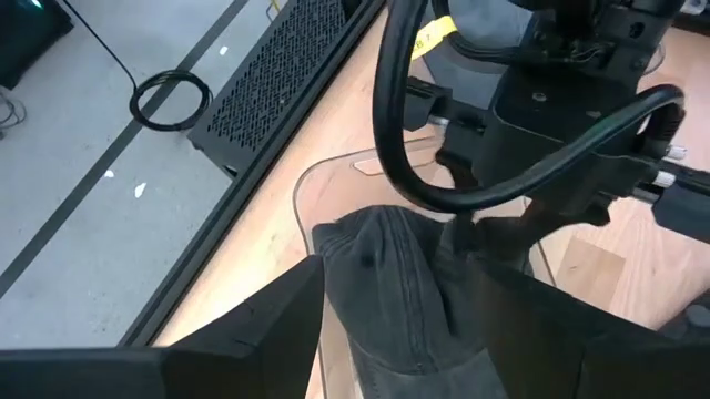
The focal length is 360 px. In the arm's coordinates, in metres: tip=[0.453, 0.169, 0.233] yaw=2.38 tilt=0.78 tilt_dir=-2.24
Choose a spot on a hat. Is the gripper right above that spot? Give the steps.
Hat: at (387, 289)
Where the gripper would land: (393, 321)
Offset right in the picture ≈ -0.003 m
Offset up in the picture ≈ 0.021 m
Picture right, in the arm's axes = (cos(yaw), sin(yaw)) = (cos(2.38), sin(2.38)) = (-0.724, 0.690)
Picture up, in the arm's axes = (-sin(yaw), cos(yaw)) = (-0.690, -0.724)
Move = offset right × picture right + offset up × picture up = -0.003 × (-0.724, 0.690) + 0.021 × (-0.690, -0.724) = (-0.012, -0.017) m
New position = tip + move = (0.453, 0.169) + (-0.012, -0.017) = (0.441, 0.152) m
Length of the move = √((-0.012)² + (-0.017)²) = 0.021 m
Lined up (within 0.02 m)? 0.021 ≥ 0.02, so no
